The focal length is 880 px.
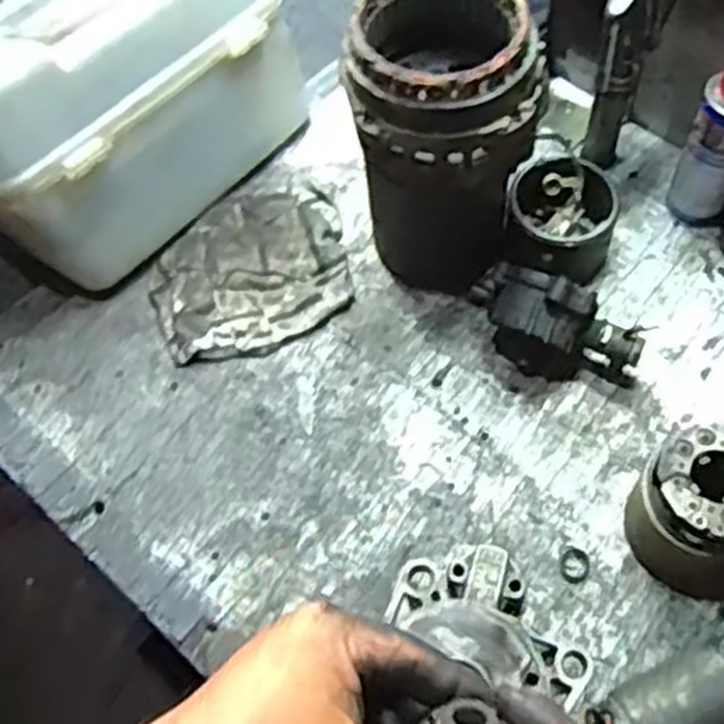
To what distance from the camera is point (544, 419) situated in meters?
0.666

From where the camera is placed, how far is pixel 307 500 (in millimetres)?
656

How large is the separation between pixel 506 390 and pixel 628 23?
288 millimetres

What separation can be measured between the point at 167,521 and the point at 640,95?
53.8 cm

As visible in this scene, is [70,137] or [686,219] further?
[686,219]

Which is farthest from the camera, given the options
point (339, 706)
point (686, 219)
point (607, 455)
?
point (686, 219)

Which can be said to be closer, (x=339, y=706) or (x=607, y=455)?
(x=339, y=706)

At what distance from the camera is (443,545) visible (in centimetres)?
63.3

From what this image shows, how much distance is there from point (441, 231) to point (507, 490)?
8.15 inches

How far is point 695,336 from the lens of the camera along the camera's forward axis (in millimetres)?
681

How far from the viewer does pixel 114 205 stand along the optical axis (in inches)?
27.40

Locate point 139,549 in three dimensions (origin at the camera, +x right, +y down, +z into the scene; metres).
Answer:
(-0.149, 0.127, 0.650)

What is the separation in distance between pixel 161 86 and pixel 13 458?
0.294 m

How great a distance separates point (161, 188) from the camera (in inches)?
28.50

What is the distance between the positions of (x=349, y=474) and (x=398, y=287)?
0.539 feet

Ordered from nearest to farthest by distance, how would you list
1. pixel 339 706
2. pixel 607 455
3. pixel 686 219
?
1. pixel 339 706
2. pixel 607 455
3. pixel 686 219

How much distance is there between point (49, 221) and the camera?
0.661 meters

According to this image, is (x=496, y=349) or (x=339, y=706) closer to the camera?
(x=339, y=706)

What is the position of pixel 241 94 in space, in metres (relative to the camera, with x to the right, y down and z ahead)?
(-0.098, -0.223, 0.730)

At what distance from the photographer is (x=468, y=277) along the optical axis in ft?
2.328

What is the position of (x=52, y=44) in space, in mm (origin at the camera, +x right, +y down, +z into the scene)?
(-213, -223, 628)

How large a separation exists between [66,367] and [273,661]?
16.29 inches

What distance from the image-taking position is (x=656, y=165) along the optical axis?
2.510ft
